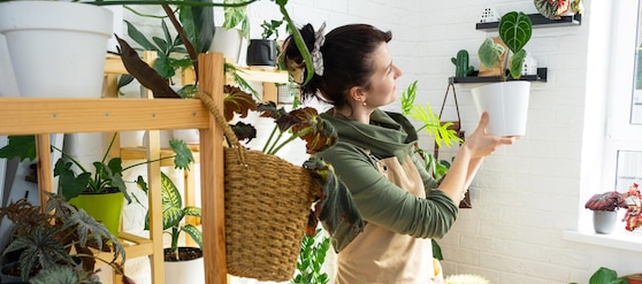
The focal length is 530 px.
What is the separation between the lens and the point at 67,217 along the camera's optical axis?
0.72 metres

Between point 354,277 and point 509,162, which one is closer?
point 354,277

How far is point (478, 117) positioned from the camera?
2.63m

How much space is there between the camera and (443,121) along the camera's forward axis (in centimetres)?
276

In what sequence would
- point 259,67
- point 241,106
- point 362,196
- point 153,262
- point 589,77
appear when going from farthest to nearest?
point 589,77
point 259,67
point 153,262
point 362,196
point 241,106

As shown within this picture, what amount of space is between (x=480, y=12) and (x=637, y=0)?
69cm

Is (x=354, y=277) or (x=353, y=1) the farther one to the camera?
(x=353, y=1)

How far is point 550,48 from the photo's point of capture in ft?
7.92

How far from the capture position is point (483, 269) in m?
2.68

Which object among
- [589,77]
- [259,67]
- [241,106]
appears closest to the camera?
[241,106]

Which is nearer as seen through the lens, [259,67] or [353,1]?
[259,67]

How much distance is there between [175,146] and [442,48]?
173 centimetres

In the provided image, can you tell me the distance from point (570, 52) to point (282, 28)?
130 centimetres

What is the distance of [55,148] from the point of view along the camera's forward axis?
1.34 metres

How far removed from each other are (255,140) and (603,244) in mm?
1578

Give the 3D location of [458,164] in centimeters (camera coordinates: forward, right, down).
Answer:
(132, 34, 6)

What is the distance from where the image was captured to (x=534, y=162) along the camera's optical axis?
98.4 inches

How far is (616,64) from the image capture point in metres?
2.46

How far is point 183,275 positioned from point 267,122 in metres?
0.76

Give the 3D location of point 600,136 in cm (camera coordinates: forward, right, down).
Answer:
(250, 132, -3)

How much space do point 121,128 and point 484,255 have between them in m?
2.41

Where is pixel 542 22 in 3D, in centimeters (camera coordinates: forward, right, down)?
(234, 99, -53)

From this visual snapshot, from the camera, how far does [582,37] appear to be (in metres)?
2.32
